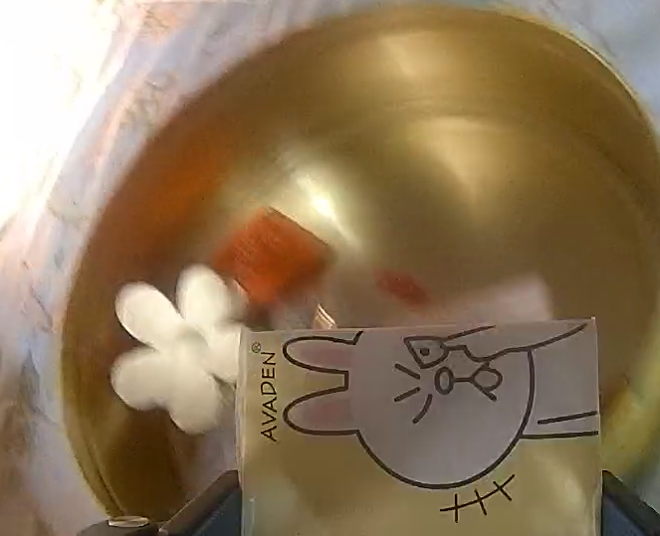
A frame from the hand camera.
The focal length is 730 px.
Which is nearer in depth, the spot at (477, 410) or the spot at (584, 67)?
spot at (477, 410)

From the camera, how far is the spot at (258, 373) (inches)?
5.3

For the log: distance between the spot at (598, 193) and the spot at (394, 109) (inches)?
4.6

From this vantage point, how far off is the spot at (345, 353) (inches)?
5.3

